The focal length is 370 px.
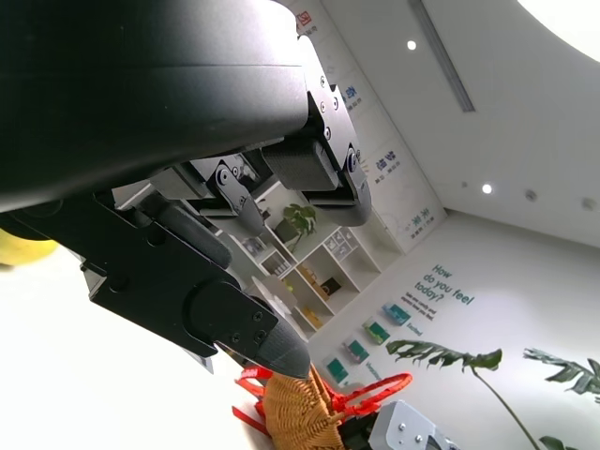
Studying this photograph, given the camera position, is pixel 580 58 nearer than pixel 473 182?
Yes

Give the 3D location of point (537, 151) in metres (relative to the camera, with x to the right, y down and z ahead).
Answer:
(1.716, -0.544, 2.718)

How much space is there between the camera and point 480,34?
243.1cm

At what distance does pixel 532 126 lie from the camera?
2.602 m

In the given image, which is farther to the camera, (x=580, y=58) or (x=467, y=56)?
(x=467, y=56)

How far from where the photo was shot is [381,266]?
447.7 centimetres

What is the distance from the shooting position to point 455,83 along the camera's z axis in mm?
2890

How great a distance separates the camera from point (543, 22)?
203.5 centimetres

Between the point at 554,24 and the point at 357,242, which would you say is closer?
the point at 554,24

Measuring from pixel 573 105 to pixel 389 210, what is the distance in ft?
7.078

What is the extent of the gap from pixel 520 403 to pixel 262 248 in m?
2.697

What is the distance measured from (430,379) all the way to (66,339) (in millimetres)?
3148

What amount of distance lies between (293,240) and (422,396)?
2.067 m

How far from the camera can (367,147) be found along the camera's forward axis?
4.002 m

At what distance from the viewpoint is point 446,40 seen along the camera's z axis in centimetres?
269.7

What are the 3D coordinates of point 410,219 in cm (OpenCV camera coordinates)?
(122.1, -6.1, 431.9)

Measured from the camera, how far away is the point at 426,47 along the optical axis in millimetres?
2905

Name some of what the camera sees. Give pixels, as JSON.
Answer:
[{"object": "basket", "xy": [300, 416]}]
